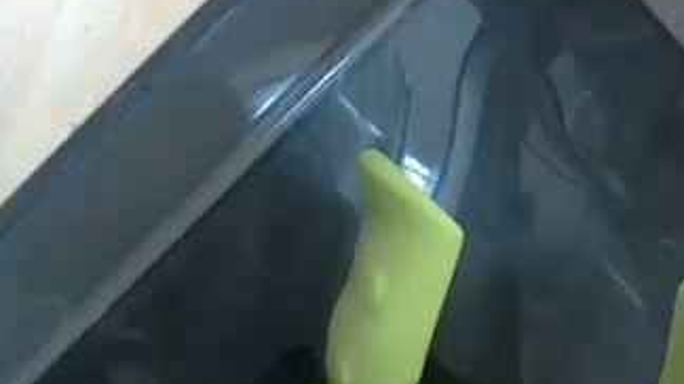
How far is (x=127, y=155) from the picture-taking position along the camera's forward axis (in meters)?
0.130

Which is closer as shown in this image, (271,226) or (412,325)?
(412,325)

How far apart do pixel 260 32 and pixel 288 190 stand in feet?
0.102

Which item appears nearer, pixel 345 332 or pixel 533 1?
pixel 345 332

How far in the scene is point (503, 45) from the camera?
143mm

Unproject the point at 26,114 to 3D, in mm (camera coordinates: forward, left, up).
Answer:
(128, 60, 15)

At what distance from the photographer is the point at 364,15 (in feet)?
0.454

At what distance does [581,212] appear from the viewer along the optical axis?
5.77 inches

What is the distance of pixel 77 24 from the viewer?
0.426ft

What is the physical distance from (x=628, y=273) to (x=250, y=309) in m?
0.080

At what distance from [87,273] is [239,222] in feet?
0.102

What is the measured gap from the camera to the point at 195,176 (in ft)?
0.434

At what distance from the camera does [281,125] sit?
0.443ft

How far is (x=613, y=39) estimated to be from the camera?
0.147 metres

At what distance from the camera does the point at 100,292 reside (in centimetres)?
12.9

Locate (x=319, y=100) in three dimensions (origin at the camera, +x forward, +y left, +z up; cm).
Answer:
(13.6, 0.5, 1.8)

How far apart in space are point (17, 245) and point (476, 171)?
0.301 ft

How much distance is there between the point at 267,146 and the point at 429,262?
0.051 meters

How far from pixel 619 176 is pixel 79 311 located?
0.373 feet

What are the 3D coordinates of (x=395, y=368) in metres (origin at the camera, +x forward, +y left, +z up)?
(0.089, -0.007, -0.023)
